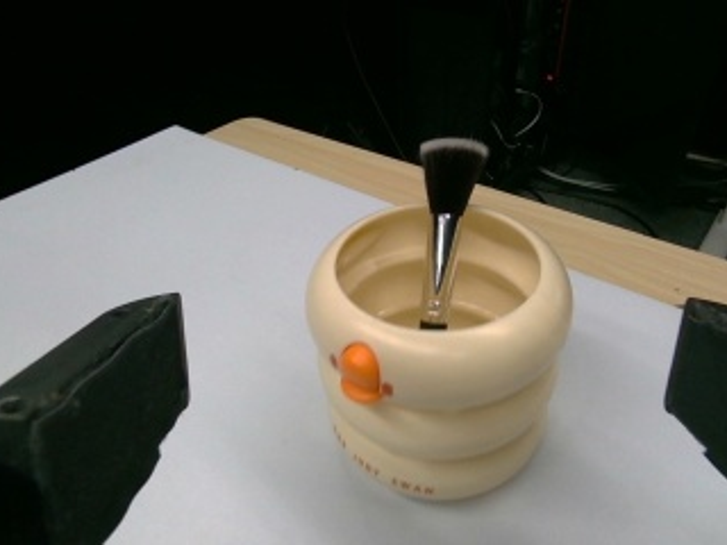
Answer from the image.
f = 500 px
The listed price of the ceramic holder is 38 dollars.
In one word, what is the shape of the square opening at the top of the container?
Round
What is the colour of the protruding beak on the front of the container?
Bright orange
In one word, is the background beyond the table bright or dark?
Dark
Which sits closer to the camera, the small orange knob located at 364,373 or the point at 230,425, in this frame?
the small orange knob located at 364,373
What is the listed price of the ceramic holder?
The listed price of the ceramic holder is 38 dollars.
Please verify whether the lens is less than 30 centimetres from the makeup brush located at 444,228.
yep
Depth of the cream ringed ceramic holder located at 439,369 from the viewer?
about 15.8 centimetres
